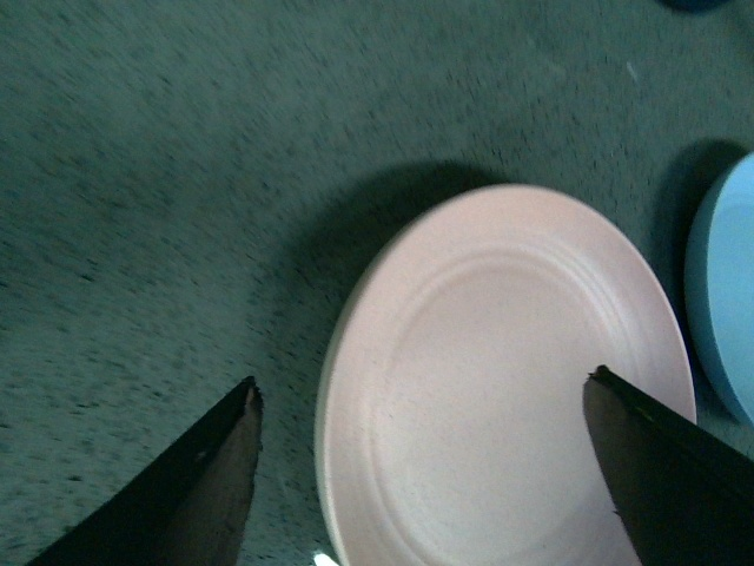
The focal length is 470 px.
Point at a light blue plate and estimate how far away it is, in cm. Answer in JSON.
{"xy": [723, 360], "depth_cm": 31.5}
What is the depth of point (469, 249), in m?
0.228
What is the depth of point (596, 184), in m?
0.305
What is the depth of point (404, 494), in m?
0.207
